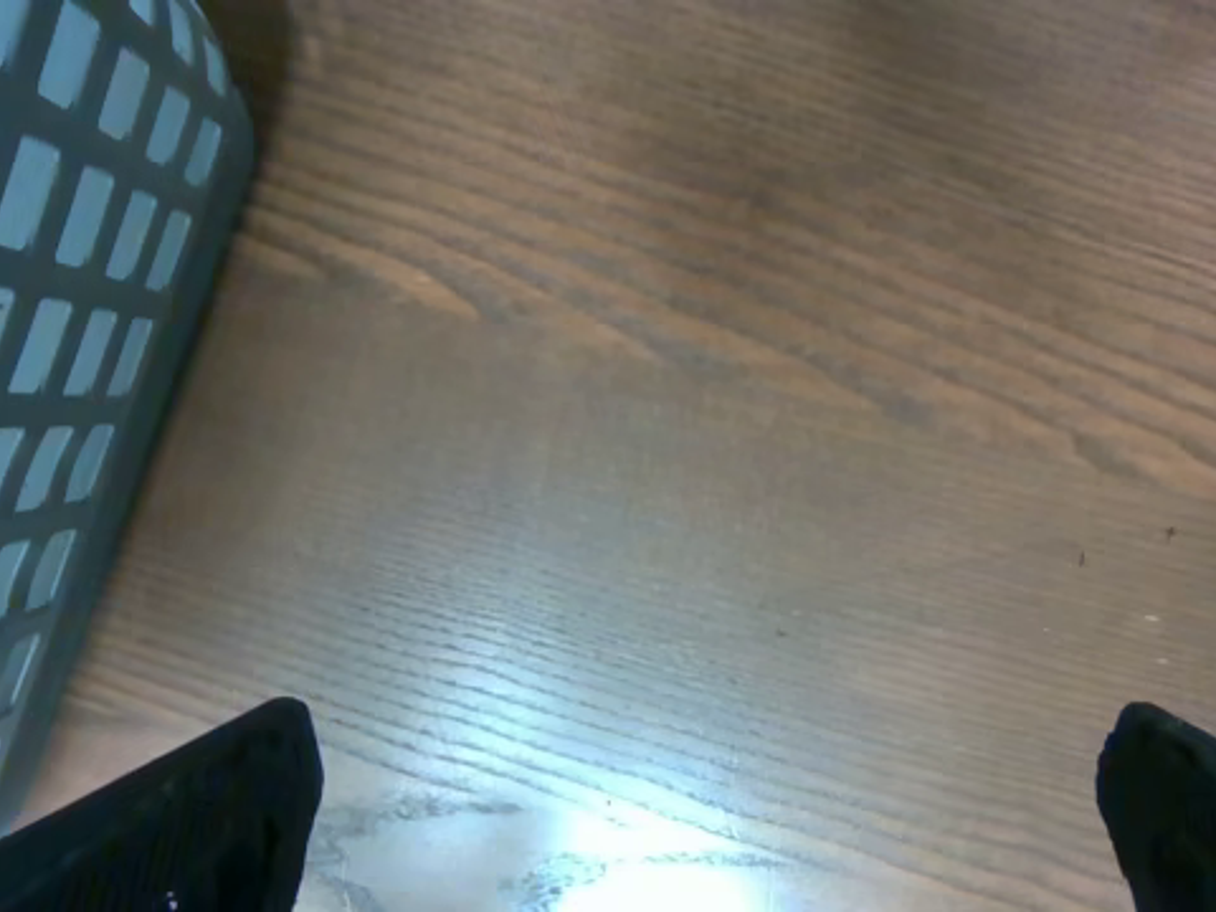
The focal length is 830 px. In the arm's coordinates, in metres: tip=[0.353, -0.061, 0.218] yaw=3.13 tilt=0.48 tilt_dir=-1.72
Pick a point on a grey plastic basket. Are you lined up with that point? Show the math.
Grey plastic basket: at (72, 143)
Going straight down, the gripper lands at: (661, 552)
Gap right in the image ~ -0.150 m
Gap up in the image ~ 0.112 m
Image right, in the arm's axes = (cos(yaw), sin(yaw)) = (cos(3.13), sin(3.13)) = (-1.000, 0.012)
Image up, in the arm's axes = (-sin(yaw), cos(yaw)) = (-0.012, -1.000)
Move = gap right * image right + gap up * image up = -0.150 * (-1.000, 0.012) + 0.112 * (-0.012, -1.000) = (0.149, -0.114) m
Target = tip + move = (0.353, -0.061) + (0.149, -0.114) = (0.502, -0.175) m
Length of the move = sqrt(0.149**2 + (-0.114)**2) = 0.188 m
Lined up (within 0.02 m)? 0.188 >= 0.02, so no
